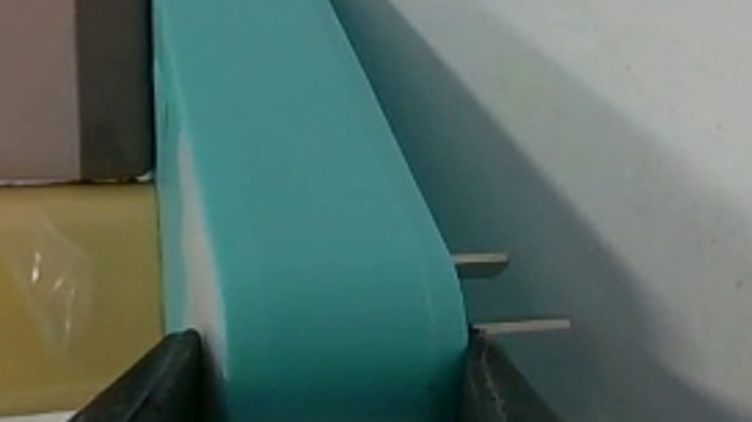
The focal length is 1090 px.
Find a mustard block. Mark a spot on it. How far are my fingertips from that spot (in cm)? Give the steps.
Where the fingertips would meet: at (330, 364), depth ≈ 14.9 cm
Mustard block: at (37, 277), depth ≈ 18.3 cm
Forward = object depth − fingertip depth = 18.3 − 14.9 = 3.4 cm
Right of the fingertips ≈ -5.1 cm
Down from the fingertips ≈ -1.0 cm
Total distance = √(forward² + right² + down²) = √(3.4² + (-5.1)² + (-1.0)²) = 6.2 cm
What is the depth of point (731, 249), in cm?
12.7
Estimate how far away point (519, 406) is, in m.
0.113
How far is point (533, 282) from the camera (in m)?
0.161
